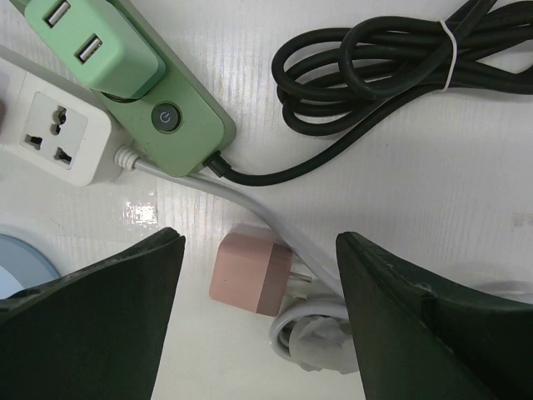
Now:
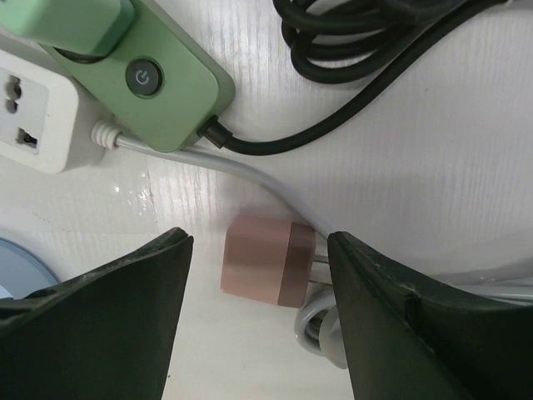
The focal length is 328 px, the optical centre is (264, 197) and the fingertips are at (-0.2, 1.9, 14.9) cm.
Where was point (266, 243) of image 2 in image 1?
[251, 259]
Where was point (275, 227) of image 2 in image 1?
[259, 246]
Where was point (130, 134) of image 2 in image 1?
[146, 159]
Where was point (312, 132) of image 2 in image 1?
[296, 171]
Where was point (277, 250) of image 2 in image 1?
[259, 265]
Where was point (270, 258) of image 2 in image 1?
[253, 272]
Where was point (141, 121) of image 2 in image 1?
[160, 150]
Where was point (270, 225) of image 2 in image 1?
[255, 244]
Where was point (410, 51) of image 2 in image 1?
[373, 116]
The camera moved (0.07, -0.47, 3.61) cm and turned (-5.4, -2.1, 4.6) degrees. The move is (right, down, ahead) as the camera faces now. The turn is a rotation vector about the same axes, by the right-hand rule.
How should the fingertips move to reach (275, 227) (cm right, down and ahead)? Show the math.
Same point in image 1: (259, 246)
Lens distortion: small, but the point shifts too little to triangulate reliably
Depth by eye ≈ 16.8 cm
Right of the camera = (x − centre x) × depth ÷ focal length = (275 − 264) × 16.8 ÷ 328 = 0.6 cm
Down from the camera = (y − centre y) × depth ÷ focal length = (227 − 197) × 16.8 ÷ 328 = 1.5 cm
Offset = (right, down, depth) − fingertips = (0.6, 1.5, 16.8) − (-0.2, 1.9, 14.9) = (0.8, -0.4, 1.9) cm
Is that point where the fingertips would close? maybe
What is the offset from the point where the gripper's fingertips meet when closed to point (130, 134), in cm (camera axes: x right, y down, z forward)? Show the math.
Same point in image 1: (146, 159)
Lens distortion: small
Corrected for the turn = (146, 159) rotated by (5.4, 2.1, -4.6) degrees = (154, 137)
Parallax in x = 154 − 130 = 24 px
Pixels from centre = 154 − 264 = -110 px
Depth = (focal length × move right − pixels from centre × move ahead) ÷ parallax = (328 × 0.07 − (-110) × 3.61) ÷ 24 = (22.96 − (-397.1)) ÷ 24 = 420.06 ÷ 24 = 17.5 cm
Right of the camera = (x − centre x) × depth ÷ focal length = (130 − 264) × 17.5 ÷ 328 = -7.1 cm
Down from the camera = (y − centre y) × depth ÷ focal length = (134 − 197) × 17.5 ÷ 328 = -3.4 cm
Offset = (right, down, depth) − fingertips = (-7.1, -3.4, 17.5) − (-0.2, 1.9, 14.9) = (-6.9, -5.3, 2.6) cm
Is that point where the fingertips would close? no
